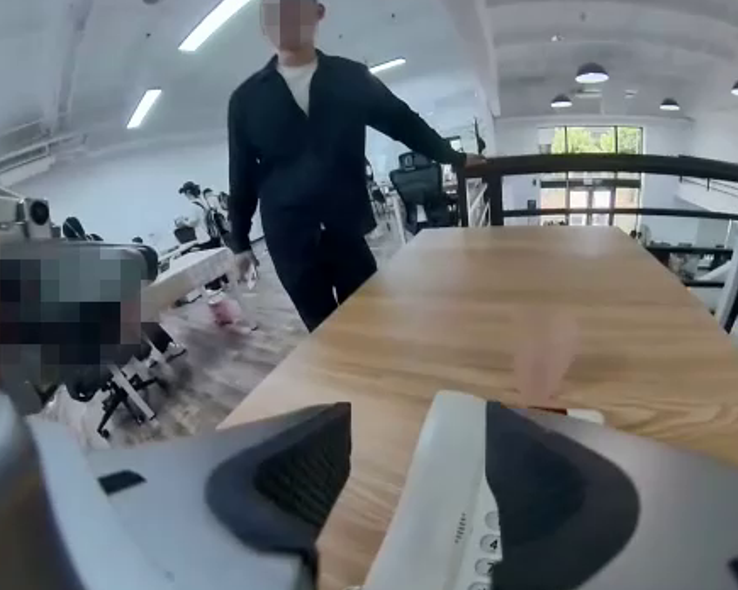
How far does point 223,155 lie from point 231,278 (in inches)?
186.56

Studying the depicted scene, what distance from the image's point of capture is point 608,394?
0.734 feet

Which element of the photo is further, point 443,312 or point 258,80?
point 258,80

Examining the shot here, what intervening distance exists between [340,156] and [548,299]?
745 mm

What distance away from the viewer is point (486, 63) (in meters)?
2.218

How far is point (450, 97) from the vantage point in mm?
4357

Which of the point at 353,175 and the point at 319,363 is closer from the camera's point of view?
the point at 319,363

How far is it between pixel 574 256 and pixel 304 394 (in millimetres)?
708

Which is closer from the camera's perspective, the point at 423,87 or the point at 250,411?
the point at 250,411

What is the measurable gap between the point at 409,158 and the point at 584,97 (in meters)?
6.129

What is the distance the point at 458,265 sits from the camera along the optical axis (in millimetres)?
661

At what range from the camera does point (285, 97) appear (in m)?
0.665

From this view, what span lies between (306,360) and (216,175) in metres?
6.232

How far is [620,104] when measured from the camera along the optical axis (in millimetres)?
3191

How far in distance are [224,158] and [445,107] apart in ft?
16.395

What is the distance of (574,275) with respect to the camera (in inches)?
18.39

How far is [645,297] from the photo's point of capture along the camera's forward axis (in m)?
0.326

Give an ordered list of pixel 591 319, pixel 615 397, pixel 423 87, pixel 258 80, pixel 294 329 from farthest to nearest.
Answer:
1. pixel 423 87
2. pixel 294 329
3. pixel 258 80
4. pixel 591 319
5. pixel 615 397

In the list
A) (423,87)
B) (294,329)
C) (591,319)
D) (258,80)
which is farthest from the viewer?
(423,87)

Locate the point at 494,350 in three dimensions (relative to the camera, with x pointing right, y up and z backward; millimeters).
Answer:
(190, -88, -358)

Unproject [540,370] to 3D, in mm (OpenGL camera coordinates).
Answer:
(196, -92, -251)

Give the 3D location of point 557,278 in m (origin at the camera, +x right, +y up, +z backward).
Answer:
(0.420, 0.033, -0.477)

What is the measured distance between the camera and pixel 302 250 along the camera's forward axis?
0.889 meters
